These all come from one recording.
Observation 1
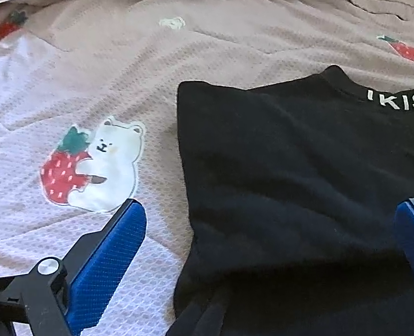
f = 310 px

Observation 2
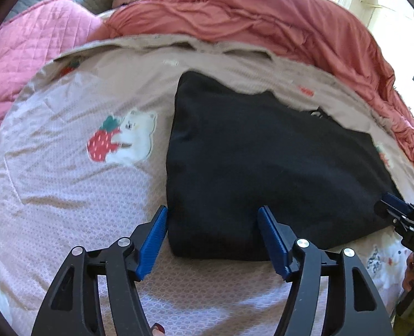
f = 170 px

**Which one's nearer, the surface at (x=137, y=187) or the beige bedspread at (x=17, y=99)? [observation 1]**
surface at (x=137, y=187)

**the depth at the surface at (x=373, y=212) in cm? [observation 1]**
16.8

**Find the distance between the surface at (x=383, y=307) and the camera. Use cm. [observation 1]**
14.3

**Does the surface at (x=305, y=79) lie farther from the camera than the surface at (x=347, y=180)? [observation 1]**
Yes.

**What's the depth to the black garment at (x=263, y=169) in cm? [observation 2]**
13.7

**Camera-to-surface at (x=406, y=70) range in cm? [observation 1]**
30.5

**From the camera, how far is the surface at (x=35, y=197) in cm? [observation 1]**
21.0

